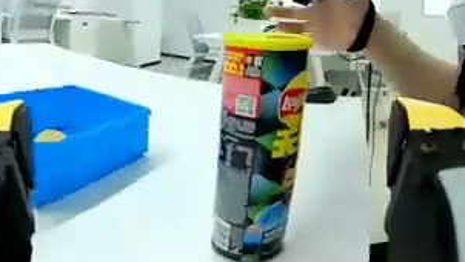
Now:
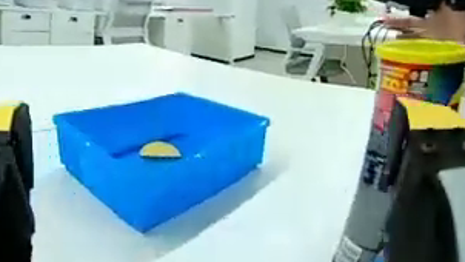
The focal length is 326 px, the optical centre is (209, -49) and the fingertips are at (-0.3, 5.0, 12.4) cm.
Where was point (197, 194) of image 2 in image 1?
[84, 174]
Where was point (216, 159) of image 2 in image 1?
[97, 140]
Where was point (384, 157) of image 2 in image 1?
[233, 137]
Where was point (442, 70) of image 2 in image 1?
[282, 56]
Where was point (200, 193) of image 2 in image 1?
[87, 173]
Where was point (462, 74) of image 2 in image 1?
[306, 61]
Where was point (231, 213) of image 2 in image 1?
[117, 193]
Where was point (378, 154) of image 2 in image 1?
[226, 133]
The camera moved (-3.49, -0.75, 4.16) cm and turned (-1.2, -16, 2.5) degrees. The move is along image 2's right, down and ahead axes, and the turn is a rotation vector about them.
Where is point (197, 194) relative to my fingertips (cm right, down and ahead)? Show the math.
Same point in image 1: (84, 174)
Lens distortion: large, but it has little effect on this depth
Without the rotation = (84, 174) rotated by (1.2, 16, -2.5) degrees = (190, 154)
Parallax in y = 154 - 194 = -40 px
Pixels from centre = 154 - (-49) = 203 px
Depth = (focal length * move down - pixels from centre * move ahead) / parallax = (326 * (-0.75) - 203 * 4.16) / (-40) = (-244.5 - 844.48) / (-40) = -1088.98 / (-40) = 27.2 cm
Right of the camera ~ -1.3 cm
Down from the camera ~ 25.6 cm
Offset = (right, down, depth) - fingertips = (-1.3, 25.6, 27.2) - (-0.3, 5.0, 12.4) = (-1.0, 20.6, 14.8) cm
Between the fingers? no
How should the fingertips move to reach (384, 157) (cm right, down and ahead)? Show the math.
Same point in image 1: (233, 137)
Lens distortion: too large to triangulate
Depth by eye ~ 16.1 cm
Right of the camera ~ 11.6 cm
Down from the camera ~ 13.7 cm
Offset = (right, down, depth) - fingertips = (11.6, 13.7, 16.1) - (-0.3, 5.0, 12.4) = (11.9, 8.7, 3.7) cm
Between the fingers? no
